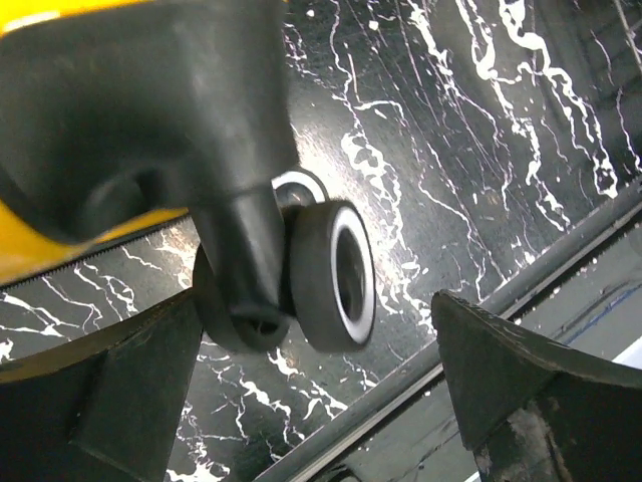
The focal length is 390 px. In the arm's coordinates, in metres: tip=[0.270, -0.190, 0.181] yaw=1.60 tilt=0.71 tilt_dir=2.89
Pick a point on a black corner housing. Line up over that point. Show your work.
Black corner housing: pixel (150, 109)
Where the gripper would land: (317, 295)
Error right in the image ≈ -0.047 m
Error up in the image ≈ 0.059 m
Image right, in the arm's axes = (cos(yaw), sin(yaw)) = (cos(1.60), sin(1.60)) = (-0.029, 1.000)
Image up, in the arm's axes = (-sin(yaw), cos(yaw)) = (-1.000, -0.029)
Move = error right × image right + error up × image up = -0.047 × (-0.029, 1.000) + 0.059 × (-1.000, -0.029) = (-0.058, -0.049) m
New position = tip + move = (0.270, -0.190) + (-0.058, -0.049) = (0.212, -0.239) m
Distance to move = √((-0.058)² + (-0.049)²) = 0.076 m
Lined up to begin with (within 0.02 m)? 0.076 ≥ 0.02, so no
